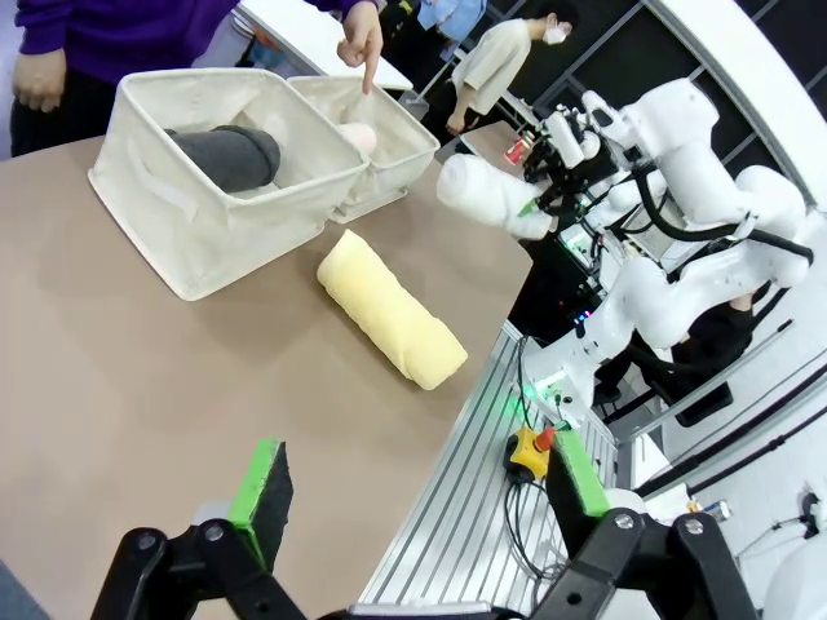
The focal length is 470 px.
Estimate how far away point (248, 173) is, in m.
0.55
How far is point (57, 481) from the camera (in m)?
0.26
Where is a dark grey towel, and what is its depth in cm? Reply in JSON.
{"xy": [226, 153], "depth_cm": 50.7}
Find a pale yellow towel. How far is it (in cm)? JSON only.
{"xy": [388, 310], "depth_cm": 56.0}
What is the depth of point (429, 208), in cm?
94.8
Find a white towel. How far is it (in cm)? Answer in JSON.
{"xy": [481, 194], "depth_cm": 63.6}
